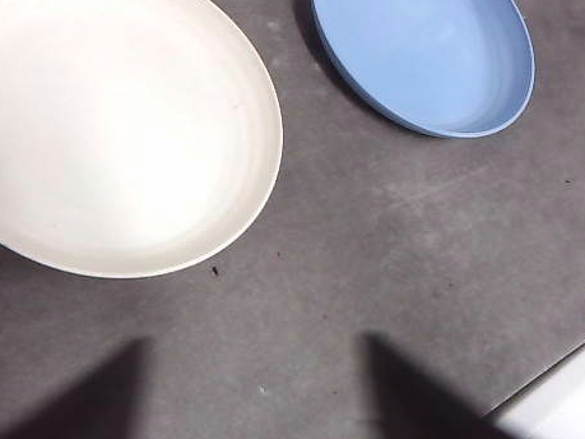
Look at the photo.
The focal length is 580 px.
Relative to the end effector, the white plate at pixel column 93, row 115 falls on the left.
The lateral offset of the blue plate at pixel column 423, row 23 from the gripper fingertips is 14 centimeters to the right.
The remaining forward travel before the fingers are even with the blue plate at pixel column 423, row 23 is 40 centimeters.
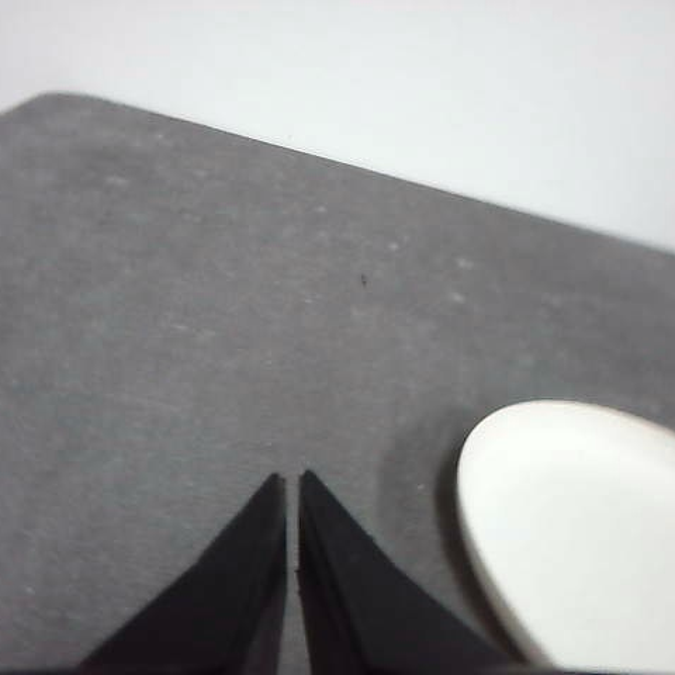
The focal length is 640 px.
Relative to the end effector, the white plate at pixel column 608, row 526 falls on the right.
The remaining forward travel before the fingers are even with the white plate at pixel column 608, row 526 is 16 centimeters.
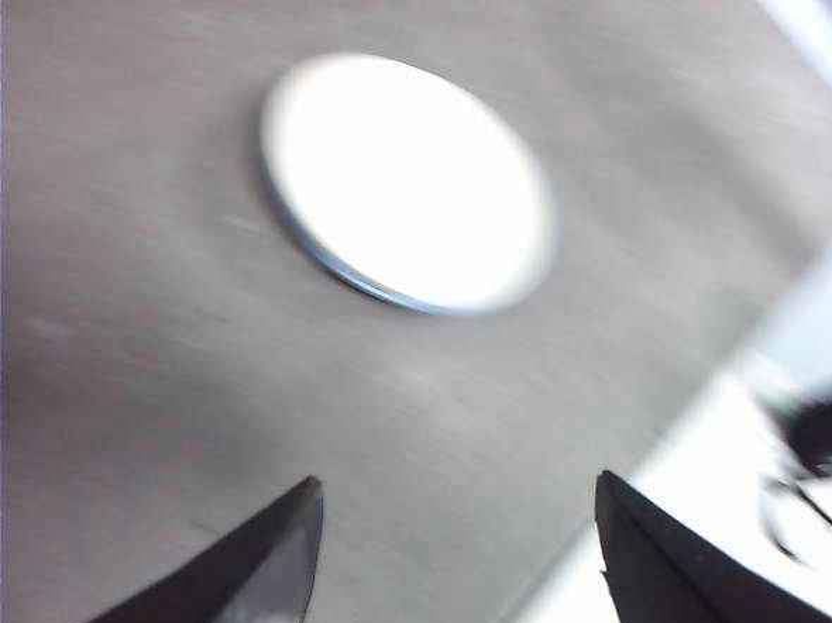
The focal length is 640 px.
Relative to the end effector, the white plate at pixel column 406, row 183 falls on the left.
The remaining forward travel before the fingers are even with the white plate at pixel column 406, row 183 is 38 centimeters.
